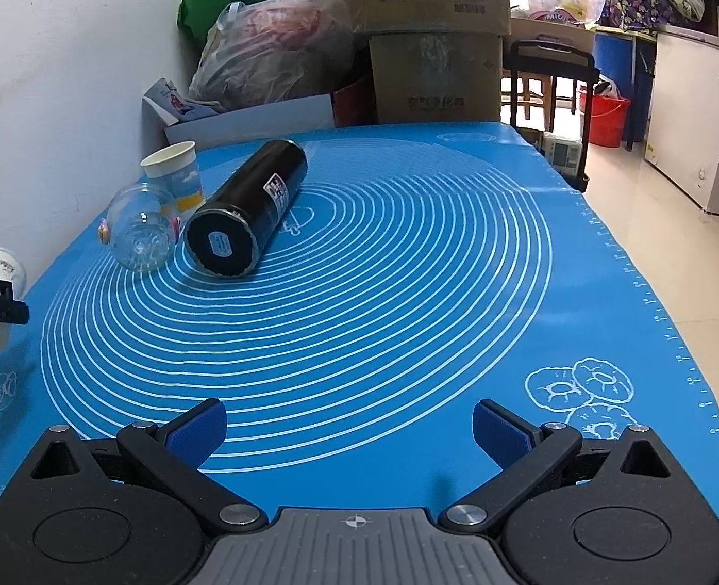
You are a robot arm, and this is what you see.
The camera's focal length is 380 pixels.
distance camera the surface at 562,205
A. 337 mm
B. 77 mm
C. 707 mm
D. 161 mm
A.
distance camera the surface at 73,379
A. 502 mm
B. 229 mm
B.
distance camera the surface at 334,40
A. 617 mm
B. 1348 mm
A.
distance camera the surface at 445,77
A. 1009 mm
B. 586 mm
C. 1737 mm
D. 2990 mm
B.
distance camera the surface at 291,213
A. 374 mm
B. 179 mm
A.
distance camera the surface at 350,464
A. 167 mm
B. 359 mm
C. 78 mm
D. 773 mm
A.
